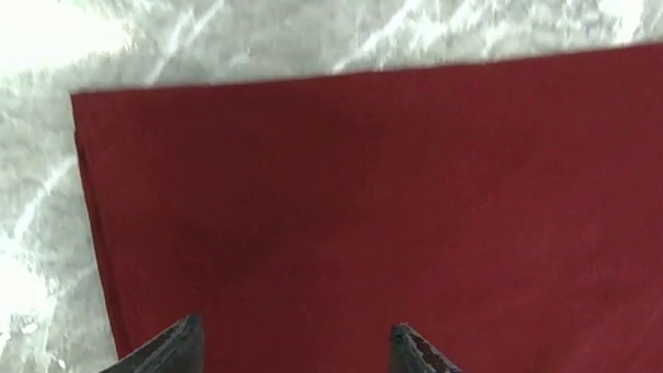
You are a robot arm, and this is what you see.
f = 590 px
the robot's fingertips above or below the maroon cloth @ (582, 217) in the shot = Below.
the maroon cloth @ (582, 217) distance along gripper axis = 0.120 m.
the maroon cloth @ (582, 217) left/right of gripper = Right.
